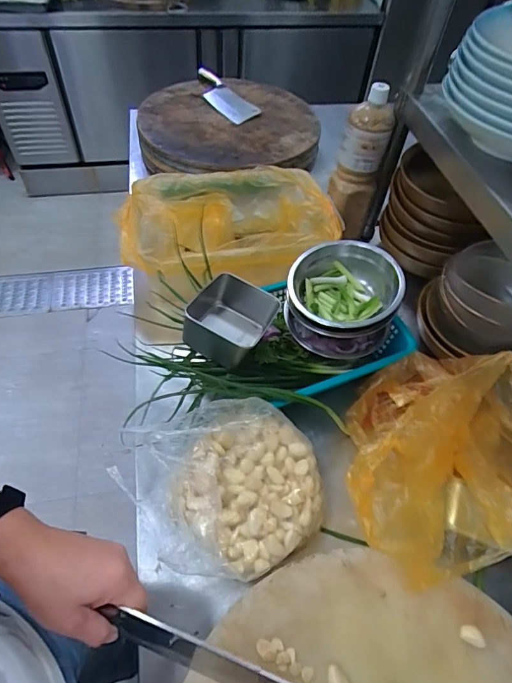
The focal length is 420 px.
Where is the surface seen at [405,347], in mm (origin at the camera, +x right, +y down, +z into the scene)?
(240, 10, 681)

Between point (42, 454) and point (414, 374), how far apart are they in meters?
1.31

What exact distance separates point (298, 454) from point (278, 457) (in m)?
0.03

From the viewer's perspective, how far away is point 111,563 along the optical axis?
34.0 cm

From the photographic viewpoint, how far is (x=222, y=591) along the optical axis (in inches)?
20.58

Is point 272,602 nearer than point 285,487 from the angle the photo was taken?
Yes

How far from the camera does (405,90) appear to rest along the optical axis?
0.73m

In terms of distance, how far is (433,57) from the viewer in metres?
0.69

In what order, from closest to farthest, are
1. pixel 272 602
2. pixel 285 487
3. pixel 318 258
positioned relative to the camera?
1. pixel 272 602
2. pixel 285 487
3. pixel 318 258

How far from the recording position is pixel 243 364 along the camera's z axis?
616mm

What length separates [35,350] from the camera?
1688 millimetres

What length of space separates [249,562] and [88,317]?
1.54 metres

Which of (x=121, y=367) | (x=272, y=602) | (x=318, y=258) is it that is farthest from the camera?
(x=121, y=367)

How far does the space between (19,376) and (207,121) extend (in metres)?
1.18

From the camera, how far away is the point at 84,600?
32.2cm

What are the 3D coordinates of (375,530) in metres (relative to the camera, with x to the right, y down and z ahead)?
(0.106, 0.168, 0.370)

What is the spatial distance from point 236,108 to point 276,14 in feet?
2.95

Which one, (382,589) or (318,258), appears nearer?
(382,589)

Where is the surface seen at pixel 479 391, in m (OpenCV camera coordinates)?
(0.272, 0.061, 0.513)

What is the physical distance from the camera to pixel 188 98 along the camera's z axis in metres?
1.13

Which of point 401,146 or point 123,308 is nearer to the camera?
point 401,146

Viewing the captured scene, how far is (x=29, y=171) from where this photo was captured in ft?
7.16

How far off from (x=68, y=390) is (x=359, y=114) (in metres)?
1.36
